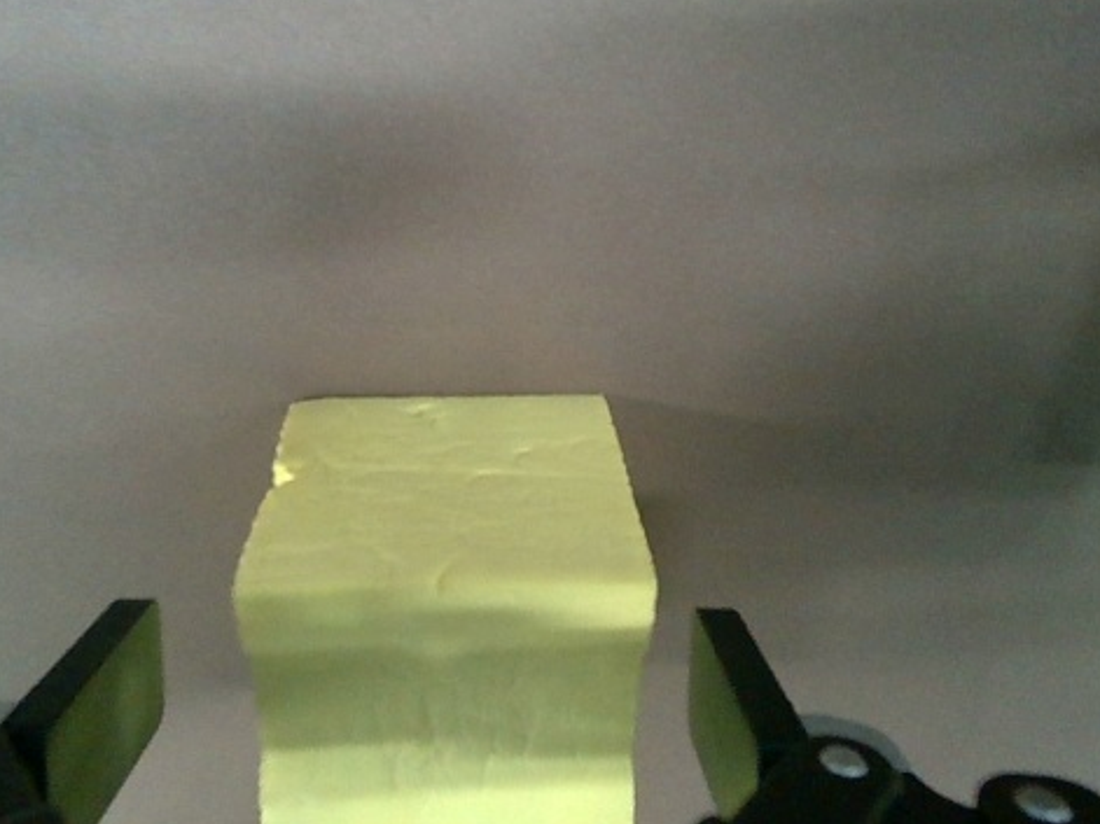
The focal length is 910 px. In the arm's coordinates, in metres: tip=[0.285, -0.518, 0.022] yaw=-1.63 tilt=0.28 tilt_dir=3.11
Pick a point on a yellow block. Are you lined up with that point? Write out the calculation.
Yellow block: pixel (442, 610)
Going straight down, the gripper lands at: (427, 655)
Offset right in the image ≈ 0.005 m
Offset up in the image ≈ 0.034 m
Image right, in the arm's axes = (cos(yaw), sin(yaw)) = (cos(-1.63), sin(-1.63)) = (-0.059, -0.998)
Image up, in the arm's axes = (-sin(yaw), cos(yaw)) = (0.998, -0.059)
Move = offset right × image right + offset up × image up = 0.005 × (-0.059, -0.998) + 0.034 × (0.998, -0.059) = (0.034, -0.007) m
New position = tip + move = (0.285, -0.518) + (0.034, -0.007) = (0.319, -0.525) m
Length of the move = √(0.034² + (-0.007)²) = 0.035 m
Lined up (within 0.02 m)? 0.035 ≥ 0.02, so no
